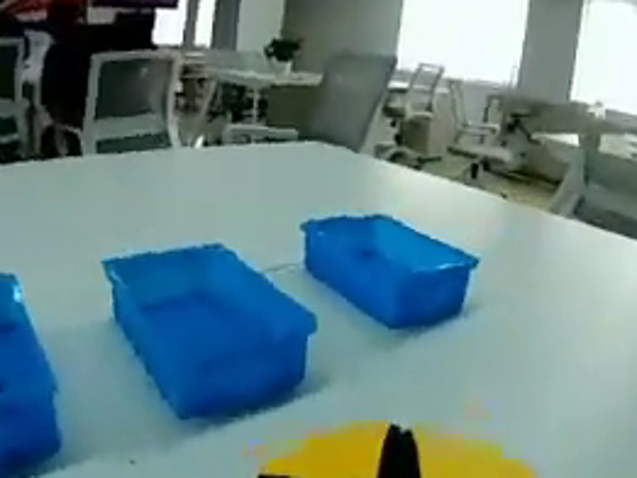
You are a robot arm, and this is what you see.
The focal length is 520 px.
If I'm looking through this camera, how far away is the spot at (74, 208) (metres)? roughly 0.70 meters
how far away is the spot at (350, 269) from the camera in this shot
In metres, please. roughly 0.52 meters
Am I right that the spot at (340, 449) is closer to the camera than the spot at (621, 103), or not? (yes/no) yes
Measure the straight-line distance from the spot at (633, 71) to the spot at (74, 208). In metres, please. roughly 4.65 meters
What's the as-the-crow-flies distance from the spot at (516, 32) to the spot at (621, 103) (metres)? roughly 1.19 meters
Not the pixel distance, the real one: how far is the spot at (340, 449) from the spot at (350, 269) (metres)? roughly 0.43 meters
